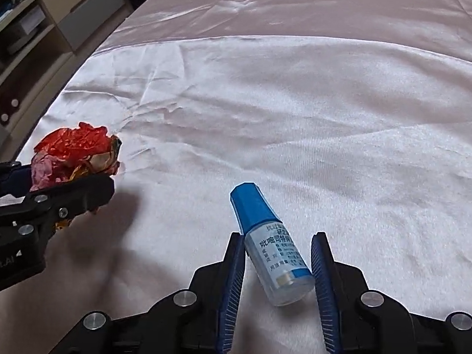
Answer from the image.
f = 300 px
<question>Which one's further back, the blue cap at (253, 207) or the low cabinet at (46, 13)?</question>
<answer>Looks like the low cabinet.</answer>
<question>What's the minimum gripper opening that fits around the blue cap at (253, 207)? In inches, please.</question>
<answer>0.6 inches</answer>
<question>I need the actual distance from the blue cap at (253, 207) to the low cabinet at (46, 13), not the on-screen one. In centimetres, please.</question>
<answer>Close to 151.4 centimetres.</answer>
